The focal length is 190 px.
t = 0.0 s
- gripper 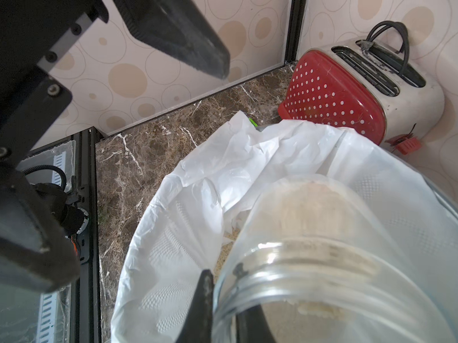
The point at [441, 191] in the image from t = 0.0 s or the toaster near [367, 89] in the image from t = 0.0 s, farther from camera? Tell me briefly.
the toaster near [367, 89] in the image from t = 0.0 s
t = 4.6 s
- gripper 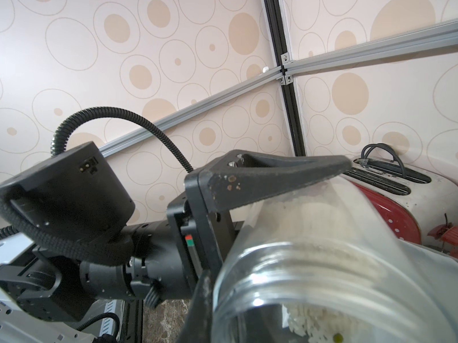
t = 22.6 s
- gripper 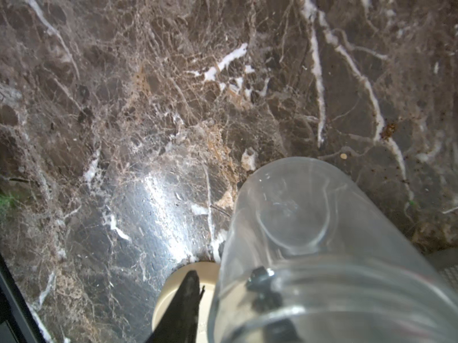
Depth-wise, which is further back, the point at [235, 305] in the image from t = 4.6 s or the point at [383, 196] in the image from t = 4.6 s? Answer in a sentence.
My answer is the point at [383, 196] in the image from t = 4.6 s.
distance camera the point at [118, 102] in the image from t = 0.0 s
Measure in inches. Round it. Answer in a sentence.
The camera is 24in from the point at [118, 102] in the image from t = 0.0 s.
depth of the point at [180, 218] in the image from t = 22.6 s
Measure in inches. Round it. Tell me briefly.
Approximately 6in.
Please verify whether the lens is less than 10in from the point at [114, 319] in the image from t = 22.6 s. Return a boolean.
True
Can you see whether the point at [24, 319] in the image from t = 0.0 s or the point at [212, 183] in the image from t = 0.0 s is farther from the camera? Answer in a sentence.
It would be the point at [24, 319] in the image from t = 0.0 s.
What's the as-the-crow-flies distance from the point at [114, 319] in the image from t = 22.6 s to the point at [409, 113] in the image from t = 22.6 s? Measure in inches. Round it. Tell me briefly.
About 12in, straight-line.
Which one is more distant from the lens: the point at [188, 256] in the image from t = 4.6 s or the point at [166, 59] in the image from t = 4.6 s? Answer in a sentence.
That would be the point at [166, 59] in the image from t = 4.6 s.
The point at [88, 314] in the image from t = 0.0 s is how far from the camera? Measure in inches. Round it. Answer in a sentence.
The camera is 15in from the point at [88, 314] in the image from t = 0.0 s.
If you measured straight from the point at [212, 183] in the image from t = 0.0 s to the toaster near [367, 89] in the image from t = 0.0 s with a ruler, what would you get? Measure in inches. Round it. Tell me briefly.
About 12in.
